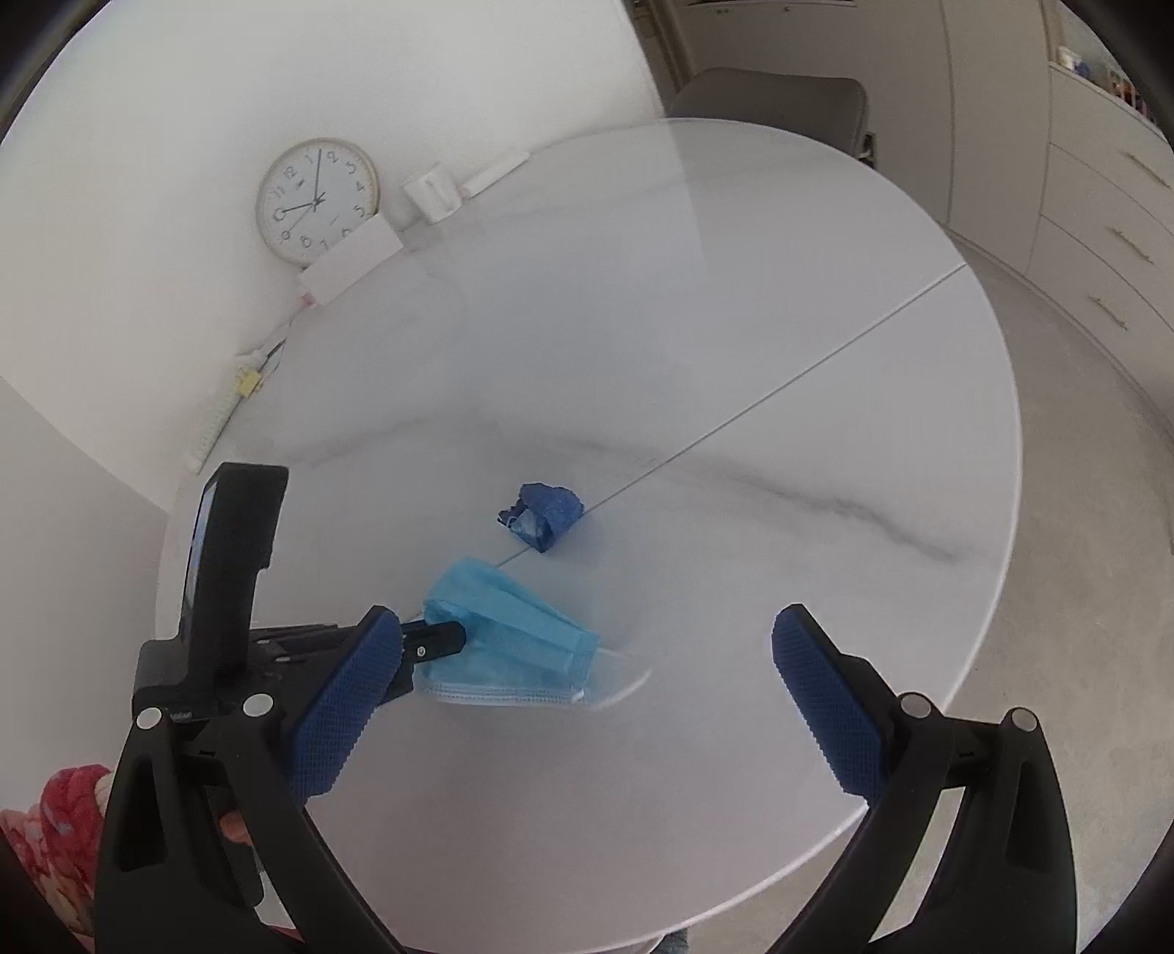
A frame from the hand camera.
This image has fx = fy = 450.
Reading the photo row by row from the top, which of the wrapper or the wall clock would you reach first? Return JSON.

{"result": "the wall clock"}

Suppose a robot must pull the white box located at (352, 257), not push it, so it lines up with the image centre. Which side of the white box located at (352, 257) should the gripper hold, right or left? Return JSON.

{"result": "right"}

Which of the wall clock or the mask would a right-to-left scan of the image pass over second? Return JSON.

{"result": "the wall clock"}

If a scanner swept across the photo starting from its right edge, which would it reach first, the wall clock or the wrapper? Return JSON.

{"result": "the wrapper"}

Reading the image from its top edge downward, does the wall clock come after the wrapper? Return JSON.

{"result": "no"}

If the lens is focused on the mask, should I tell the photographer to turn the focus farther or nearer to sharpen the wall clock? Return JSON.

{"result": "farther"}

